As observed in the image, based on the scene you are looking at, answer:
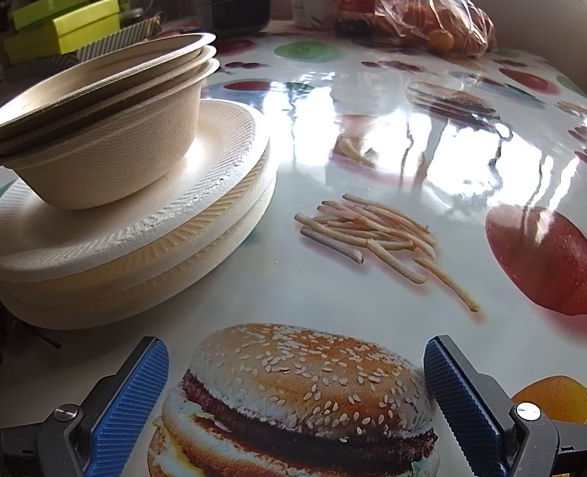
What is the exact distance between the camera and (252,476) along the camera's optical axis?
0.09 m

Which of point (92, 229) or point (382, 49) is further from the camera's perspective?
point (382, 49)

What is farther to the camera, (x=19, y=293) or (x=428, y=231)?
(x=428, y=231)

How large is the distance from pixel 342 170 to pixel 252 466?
159mm

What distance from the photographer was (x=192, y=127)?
15.0 centimetres

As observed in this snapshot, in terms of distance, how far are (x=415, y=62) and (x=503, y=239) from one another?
307 mm

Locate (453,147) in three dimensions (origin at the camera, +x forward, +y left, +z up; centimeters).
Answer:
(21.9, -11.3, 6.5)

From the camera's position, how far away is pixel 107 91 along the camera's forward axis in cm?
9.6

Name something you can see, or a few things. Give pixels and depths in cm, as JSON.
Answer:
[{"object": "table", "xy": [462, 180], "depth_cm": 19.2}, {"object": "jar", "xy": [357, 3], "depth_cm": 40.5}]

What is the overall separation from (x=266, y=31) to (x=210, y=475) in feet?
1.85

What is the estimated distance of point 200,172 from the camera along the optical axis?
15.4 cm

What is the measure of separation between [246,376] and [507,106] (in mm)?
355

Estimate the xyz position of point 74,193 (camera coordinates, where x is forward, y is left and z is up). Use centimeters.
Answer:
(12.3, 9.3, 2.0)

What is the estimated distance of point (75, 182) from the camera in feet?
0.39

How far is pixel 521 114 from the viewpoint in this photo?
0.915 feet

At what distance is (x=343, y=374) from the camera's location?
0.367ft

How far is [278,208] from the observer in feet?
0.57

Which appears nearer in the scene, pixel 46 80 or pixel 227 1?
pixel 46 80
